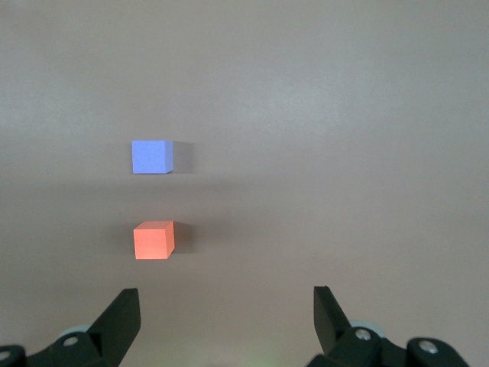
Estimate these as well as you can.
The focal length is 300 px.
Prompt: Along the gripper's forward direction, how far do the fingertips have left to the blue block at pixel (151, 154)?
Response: approx. 38.4 cm

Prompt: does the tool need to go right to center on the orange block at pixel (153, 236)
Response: nope

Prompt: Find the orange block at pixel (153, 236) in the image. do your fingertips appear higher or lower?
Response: lower

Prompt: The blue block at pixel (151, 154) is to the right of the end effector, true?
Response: nope

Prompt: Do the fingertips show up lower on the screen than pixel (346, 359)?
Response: nope

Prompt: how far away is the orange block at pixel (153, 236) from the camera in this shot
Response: approx. 56.2 cm

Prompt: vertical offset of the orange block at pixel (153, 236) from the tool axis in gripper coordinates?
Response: down 8.5 cm

